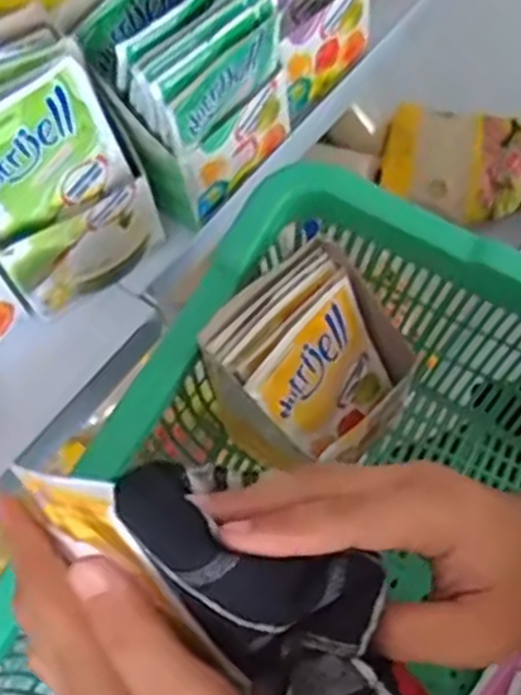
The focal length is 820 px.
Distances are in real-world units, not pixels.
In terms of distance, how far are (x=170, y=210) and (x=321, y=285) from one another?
11.4 cm

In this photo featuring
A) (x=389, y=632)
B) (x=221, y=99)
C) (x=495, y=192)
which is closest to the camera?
(x=389, y=632)

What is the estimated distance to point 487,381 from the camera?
0.485m

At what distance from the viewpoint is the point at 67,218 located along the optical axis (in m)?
0.428

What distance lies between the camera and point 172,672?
0.264 metres

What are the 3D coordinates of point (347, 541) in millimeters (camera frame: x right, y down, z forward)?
(29, 65, 267)

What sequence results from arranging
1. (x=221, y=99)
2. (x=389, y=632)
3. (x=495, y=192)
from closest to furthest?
(x=389, y=632) < (x=221, y=99) < (x=495, y=192)

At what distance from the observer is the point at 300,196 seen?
16.21 inches

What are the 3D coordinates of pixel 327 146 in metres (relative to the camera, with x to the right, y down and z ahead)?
(0.080, -0.230, 0.969)

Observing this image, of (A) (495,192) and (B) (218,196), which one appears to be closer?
(B) (218,196)

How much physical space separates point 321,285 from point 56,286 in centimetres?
14.1

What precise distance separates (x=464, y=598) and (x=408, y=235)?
19.3cm

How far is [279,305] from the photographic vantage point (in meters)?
0.405

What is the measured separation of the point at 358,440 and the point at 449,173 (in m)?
0.600

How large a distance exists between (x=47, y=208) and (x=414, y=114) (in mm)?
668

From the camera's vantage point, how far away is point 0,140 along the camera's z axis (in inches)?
15.01

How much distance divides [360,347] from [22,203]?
0.182 m

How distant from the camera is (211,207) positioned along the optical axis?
472 mm

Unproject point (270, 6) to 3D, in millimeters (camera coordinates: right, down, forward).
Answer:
(6, -162, 412)

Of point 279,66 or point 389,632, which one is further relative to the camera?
point 279,66

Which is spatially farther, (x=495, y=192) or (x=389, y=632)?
(x=495, y=192)

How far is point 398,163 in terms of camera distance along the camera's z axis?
3.219 feet

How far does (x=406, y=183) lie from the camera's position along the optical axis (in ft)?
3.176
